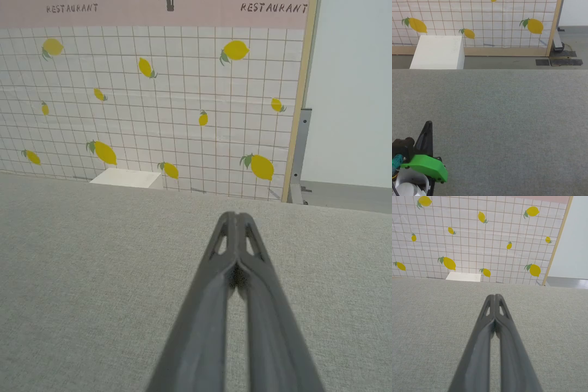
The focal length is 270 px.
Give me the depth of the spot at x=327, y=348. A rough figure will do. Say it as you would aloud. Twenty-one centimetres
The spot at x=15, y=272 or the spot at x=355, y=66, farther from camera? The spot at x=355, y=66
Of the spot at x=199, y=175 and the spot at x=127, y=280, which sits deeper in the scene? The spot at x=199, y=175
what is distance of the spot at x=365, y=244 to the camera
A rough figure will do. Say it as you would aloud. Thirty-two centimetres
